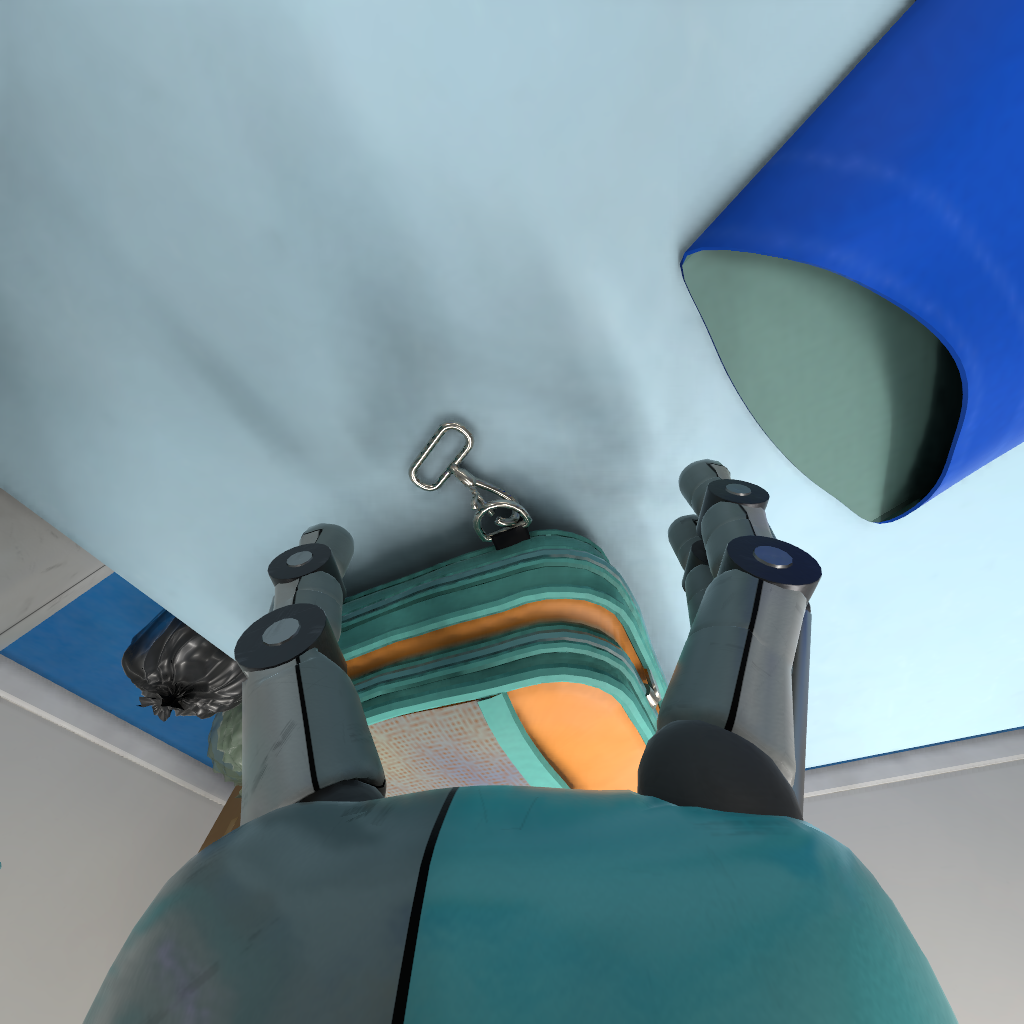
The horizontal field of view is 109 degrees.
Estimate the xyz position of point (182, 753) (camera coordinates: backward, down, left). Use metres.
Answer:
(-1.715, 1.152, 1.571)

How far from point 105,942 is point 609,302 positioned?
2.56 metres

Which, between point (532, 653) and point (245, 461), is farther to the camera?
point (245, 461)

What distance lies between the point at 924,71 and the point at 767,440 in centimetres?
9.7

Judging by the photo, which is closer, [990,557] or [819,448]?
[819,448]

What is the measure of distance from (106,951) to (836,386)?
2.61 meters

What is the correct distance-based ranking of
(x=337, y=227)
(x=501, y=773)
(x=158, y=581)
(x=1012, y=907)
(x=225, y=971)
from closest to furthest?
(x=225, y=971), (x=337, y=227), (x=501, y=773), (x=158, y=581), (x=1012, y=907)

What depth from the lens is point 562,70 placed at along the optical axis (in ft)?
0.31

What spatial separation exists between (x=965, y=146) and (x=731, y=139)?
54 mm

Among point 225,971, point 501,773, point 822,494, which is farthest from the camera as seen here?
point 822,494

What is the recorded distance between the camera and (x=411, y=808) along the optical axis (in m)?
0.04

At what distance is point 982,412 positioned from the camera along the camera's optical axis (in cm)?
11.6

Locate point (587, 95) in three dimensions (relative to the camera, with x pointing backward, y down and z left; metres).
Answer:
(-0.096, -0.111, -0.020)

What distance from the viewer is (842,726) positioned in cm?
25.3

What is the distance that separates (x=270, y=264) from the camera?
4.53 inches

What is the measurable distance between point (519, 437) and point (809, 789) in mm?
2563

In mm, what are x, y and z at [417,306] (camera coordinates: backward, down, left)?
(-121, -69, 32)

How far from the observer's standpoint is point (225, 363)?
13.0 cm

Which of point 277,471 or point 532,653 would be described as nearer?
point 532,653

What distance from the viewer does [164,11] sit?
8.8 centimetres

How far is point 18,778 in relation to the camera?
1291 millimetres

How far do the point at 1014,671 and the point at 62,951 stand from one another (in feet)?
8.38

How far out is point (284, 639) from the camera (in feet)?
0.25
